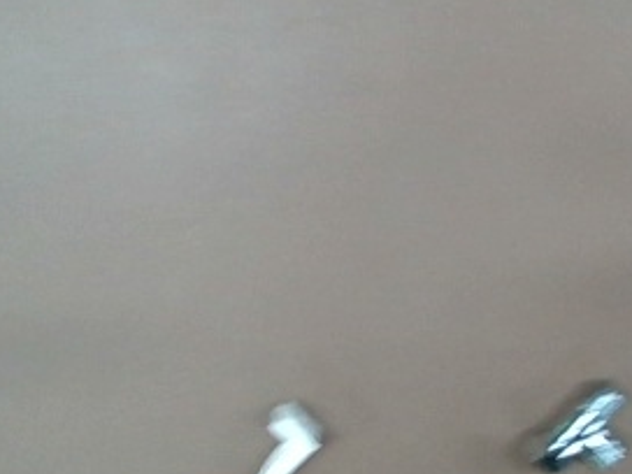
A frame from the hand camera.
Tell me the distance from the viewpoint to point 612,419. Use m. Estimated at 0.503 m.
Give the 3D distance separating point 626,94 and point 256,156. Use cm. About 20.7 cm.
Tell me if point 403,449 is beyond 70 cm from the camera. No.
